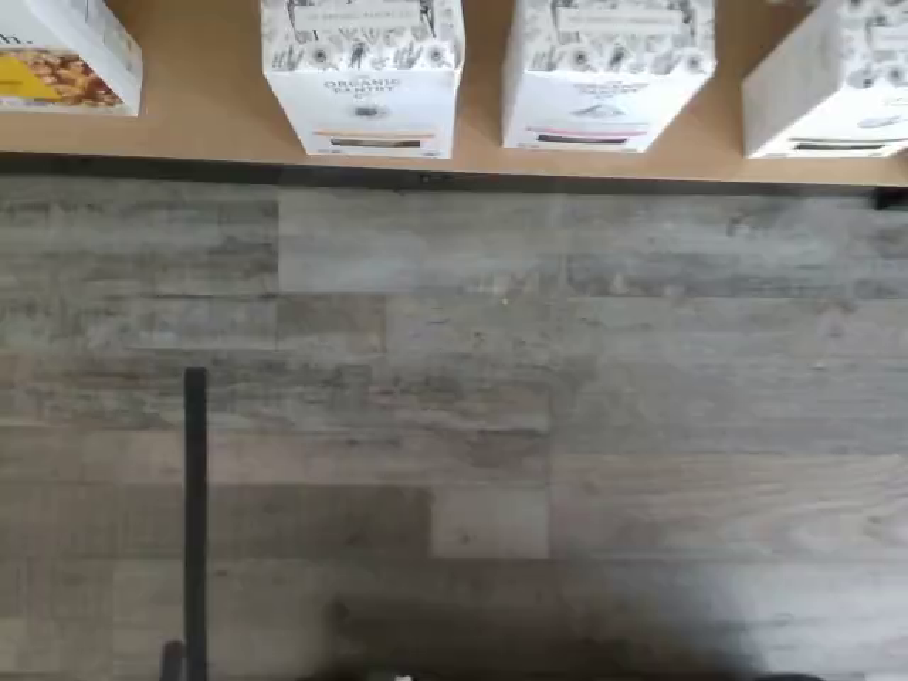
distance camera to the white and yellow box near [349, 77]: 54 cm
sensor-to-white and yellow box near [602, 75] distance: 54 cm
